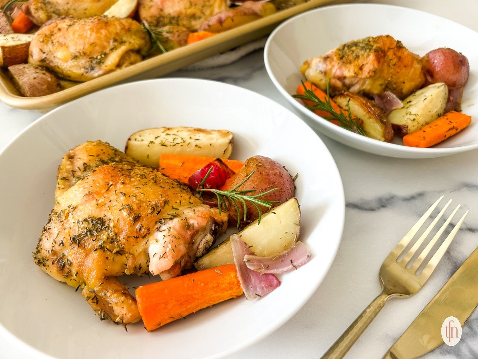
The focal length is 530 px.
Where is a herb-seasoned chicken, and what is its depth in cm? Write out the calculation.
Position in the image: (121, 227)
Edges: (42, 231), (225, 223)
Size in the image = √((225 - 42)² + (231 - 223)²) = 183 px
Actual size ≈ 10.3 cm
Depth = focal length × actual size / size in the image = 530 × 10.3 / 183 = 29.8 cm
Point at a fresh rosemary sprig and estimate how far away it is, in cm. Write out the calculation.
Position in the image: (237, 197)
Edges: (197, 187), (279, 202)
Size in the image = √((279 - 197)² + (202 - 187)²) = 83 px
Actual size ≈ 5.0 cm
Depth = focal length × actual size / size in the image = 530 × 5.0 / 83 = 31.9 cm
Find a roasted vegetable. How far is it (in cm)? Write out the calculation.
Position in the image: (177, 143)
Edges: (125, 146), (232, 140)
Size in the image = √((232 - 125)² + (146 - 140)²) = 107 px
Actual size ≈ 7.5 cm
Depth = focal length × actual size / size in the image = 530 × 7.5 / 107 = 37.1 cm
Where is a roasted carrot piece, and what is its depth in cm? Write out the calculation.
Position in the image: (186, 294)
Edges: (139, 310), (237, 277)
Size in the image = √((237 - 139)² + (310 - 277)²) = 103 px
Actual size ≈ 5.5 cm
Depth = focal length × actual size / size in the image = 530 × 5.5 / 103 = 28.3 cm
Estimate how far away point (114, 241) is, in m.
0.293
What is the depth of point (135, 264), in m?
0.295
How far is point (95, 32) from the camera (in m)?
0.421
